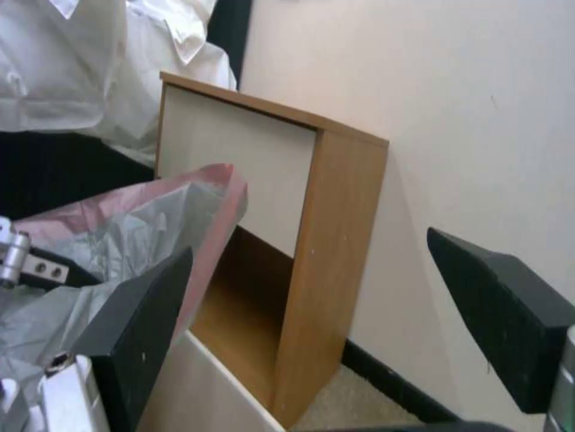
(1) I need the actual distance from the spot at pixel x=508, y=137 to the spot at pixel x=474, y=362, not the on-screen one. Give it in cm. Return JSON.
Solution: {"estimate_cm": 34}
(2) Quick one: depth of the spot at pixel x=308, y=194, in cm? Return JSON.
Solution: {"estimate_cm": 43}
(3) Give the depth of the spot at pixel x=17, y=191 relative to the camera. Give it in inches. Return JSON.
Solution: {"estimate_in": 21}
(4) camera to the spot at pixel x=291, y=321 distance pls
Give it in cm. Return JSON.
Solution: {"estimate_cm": 51}
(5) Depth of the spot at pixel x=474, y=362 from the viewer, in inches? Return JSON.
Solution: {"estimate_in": 24}
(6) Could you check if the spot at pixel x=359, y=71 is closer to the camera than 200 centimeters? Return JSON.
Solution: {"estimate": true}
